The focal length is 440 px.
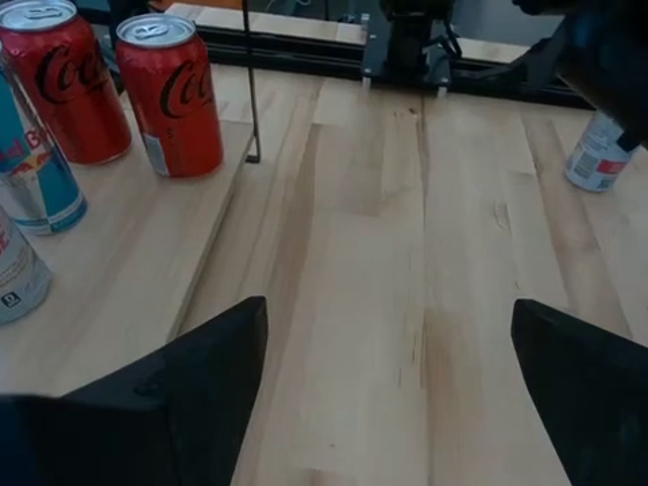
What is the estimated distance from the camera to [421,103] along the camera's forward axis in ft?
1.96

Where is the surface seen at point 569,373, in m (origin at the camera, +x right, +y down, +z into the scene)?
(0.048, 0.026, 0.082)

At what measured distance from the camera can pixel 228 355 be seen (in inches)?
3.02

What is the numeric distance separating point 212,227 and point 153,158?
0.289 ft

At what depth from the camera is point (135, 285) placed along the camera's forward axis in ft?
1.08

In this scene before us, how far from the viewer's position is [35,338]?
30.1cm

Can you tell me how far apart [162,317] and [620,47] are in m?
0.32

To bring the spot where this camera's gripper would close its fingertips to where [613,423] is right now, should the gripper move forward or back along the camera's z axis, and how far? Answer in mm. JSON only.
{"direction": "back", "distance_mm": 38}

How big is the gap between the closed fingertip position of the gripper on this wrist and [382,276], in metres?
0.29

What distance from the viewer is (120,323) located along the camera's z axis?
0.31m

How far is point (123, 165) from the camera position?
41.7 cm

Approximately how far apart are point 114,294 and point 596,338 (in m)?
0.32

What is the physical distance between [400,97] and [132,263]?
1.380 feet

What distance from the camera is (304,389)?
326 mm

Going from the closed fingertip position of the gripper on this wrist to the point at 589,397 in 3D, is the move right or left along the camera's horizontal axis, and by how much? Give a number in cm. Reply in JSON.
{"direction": "right", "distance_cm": 2.9}

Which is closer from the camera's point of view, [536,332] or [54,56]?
[536,332]

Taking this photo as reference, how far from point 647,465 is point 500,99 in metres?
0.63

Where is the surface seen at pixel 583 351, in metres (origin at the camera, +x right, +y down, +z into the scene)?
(0.049, 0.020, 0.077)

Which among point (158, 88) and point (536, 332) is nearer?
point (536, 332)

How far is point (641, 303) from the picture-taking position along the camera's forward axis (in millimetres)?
383

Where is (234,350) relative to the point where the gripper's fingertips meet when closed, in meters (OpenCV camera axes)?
(-0.036, -0.001, -0.028)

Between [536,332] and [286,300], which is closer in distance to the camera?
[536,332]

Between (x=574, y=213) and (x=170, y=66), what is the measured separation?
42.0cm

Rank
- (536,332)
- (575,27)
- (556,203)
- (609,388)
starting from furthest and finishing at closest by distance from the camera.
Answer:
(556,203), (575,27), (536,332), (609,388)

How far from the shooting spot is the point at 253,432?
12.01 inches

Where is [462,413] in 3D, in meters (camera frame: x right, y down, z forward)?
(0.103, 0.127, 0.314)

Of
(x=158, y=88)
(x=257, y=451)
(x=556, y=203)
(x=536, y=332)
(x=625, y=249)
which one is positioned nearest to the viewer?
(x=536, y=332)
